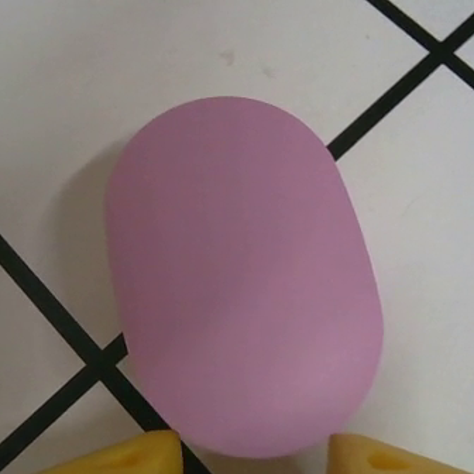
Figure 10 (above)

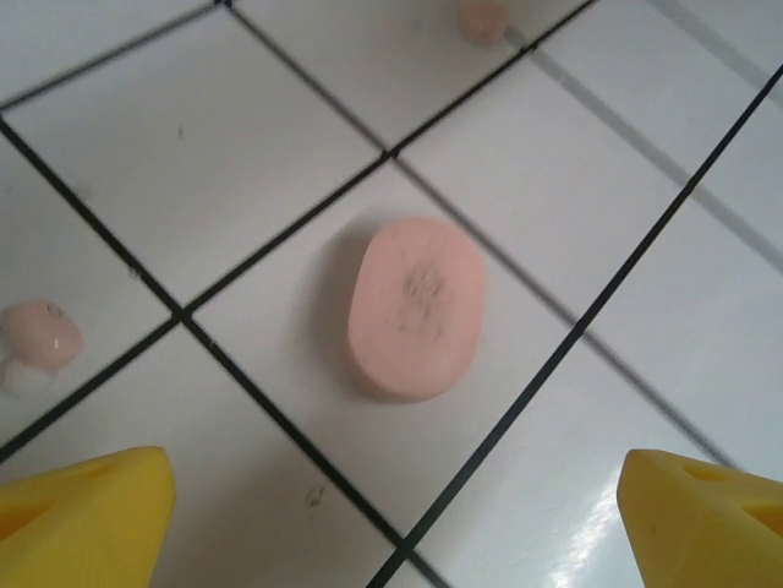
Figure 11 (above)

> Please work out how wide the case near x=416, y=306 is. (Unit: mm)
About 42 mm.
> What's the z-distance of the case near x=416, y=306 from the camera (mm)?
About 149 mm.
